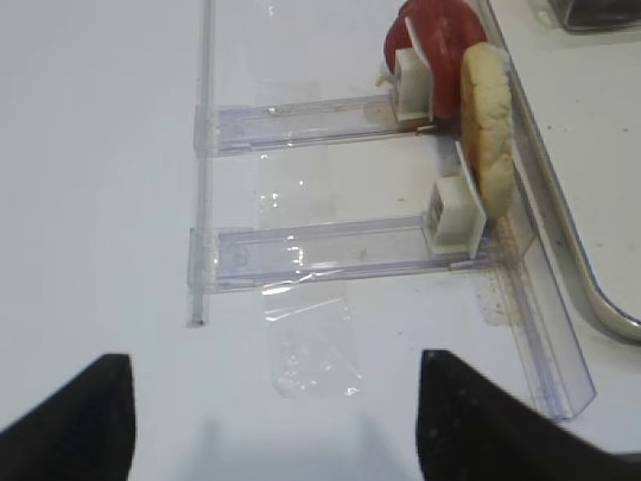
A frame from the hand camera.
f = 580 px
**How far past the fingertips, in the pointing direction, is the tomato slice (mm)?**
around 248 millimetres

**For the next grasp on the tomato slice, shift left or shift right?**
right

